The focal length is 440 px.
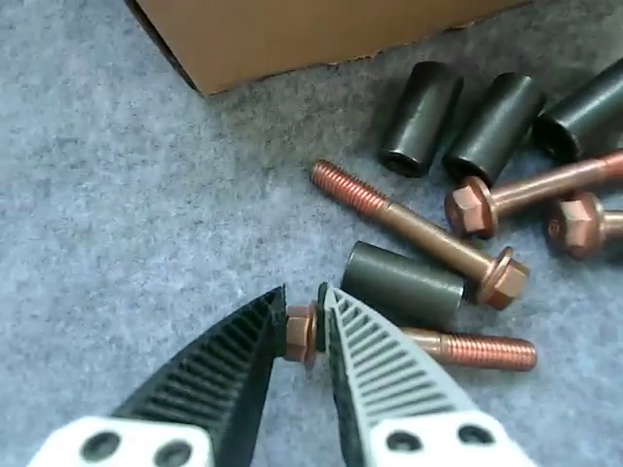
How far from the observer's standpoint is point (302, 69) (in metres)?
0.17

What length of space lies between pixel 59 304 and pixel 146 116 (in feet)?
0.27

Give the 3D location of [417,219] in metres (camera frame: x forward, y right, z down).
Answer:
(0.145, 0.035, -0.004)

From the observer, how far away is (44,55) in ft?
0.65

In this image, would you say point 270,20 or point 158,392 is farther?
point 270,20

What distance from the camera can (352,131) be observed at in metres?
0.17

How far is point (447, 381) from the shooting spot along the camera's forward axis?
9.1 cm

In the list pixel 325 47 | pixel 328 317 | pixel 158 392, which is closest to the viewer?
pixel 158 392

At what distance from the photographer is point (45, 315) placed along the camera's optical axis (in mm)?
171

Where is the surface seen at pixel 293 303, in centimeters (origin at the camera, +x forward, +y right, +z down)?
(15.5, -0.6, 2.5)

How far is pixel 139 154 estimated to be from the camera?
18.0cm

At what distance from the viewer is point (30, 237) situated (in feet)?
0.59

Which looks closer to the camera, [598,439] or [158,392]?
[158,392]

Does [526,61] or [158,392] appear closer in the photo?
[158,392]

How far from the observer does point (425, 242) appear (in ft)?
0.47

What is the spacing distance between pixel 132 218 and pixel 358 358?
4.51 inches

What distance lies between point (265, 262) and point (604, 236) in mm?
110

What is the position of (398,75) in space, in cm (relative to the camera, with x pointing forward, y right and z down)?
(16.6, 3.3, -5.9)

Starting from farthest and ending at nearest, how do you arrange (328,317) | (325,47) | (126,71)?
(126,71) → (325,47) → (328,317)

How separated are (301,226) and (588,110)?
0.327ft

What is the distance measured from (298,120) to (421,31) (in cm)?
5.5

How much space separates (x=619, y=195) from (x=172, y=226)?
15.8 centimetres

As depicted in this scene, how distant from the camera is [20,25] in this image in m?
0.20
